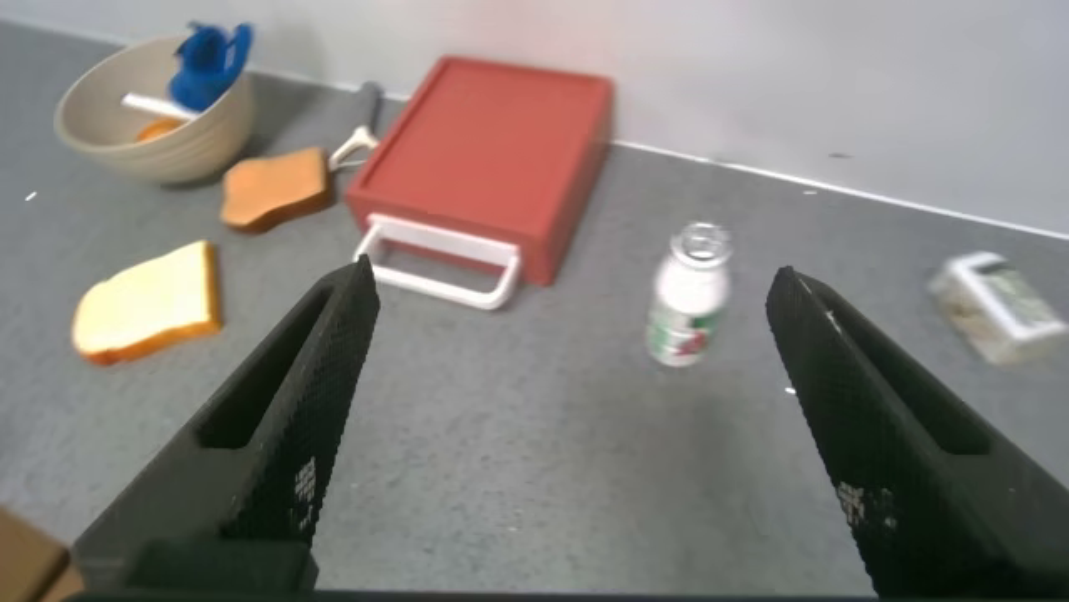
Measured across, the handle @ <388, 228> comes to 2.4 inches.
